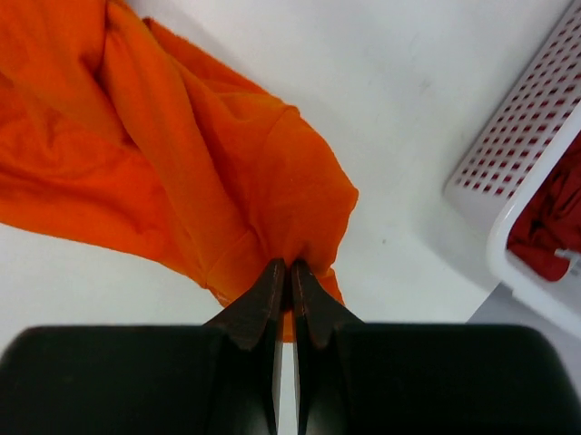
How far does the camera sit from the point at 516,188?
23.5cm

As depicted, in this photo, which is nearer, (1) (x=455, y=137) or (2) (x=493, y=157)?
(2) (x=493, y=157)

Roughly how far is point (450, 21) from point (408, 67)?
4.9cm

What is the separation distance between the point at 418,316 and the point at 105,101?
352mm

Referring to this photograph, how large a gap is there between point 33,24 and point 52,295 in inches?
7.10

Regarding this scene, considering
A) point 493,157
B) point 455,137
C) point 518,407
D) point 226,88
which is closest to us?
point 518,407

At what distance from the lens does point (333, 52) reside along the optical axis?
262 mm

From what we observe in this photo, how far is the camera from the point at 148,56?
0.634 feet

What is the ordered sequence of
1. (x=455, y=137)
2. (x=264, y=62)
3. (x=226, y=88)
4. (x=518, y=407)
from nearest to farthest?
(x=518, y=407)
(x=226, y=88)
(x=264, y=62)
(x=455, y=137)

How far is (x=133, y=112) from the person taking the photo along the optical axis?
0.20 m

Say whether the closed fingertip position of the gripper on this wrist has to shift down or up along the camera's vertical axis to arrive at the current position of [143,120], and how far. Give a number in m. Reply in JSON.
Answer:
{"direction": "up", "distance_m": 0.076}

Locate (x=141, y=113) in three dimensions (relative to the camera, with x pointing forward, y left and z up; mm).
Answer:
(204, 84, 59)

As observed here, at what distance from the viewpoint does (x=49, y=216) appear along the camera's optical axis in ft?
0.76

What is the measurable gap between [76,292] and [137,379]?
27.8cm

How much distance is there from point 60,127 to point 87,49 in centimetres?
5.4

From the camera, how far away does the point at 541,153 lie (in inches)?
9.15

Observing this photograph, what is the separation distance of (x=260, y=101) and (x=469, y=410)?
212 millimetres

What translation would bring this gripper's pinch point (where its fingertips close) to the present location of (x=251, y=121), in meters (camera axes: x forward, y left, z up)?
(0.061, 0.021, 0.076)

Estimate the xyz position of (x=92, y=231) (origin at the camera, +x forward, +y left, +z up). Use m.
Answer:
(0.241, 0.133, -0.011)

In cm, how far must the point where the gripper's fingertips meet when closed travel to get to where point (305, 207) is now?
2.6

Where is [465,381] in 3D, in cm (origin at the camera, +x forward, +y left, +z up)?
(3.0, -1.5, -1.4)

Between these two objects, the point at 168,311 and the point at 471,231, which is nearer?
the point at 168,311

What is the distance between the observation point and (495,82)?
1.030 feet

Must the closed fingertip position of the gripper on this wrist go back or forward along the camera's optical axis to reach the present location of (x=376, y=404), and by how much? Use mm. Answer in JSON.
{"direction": "back", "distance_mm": 116}

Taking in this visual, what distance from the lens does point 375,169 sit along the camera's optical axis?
30.7 cm

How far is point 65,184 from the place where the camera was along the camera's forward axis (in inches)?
9.10

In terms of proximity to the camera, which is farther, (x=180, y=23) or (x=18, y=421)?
(x=180, y=23)
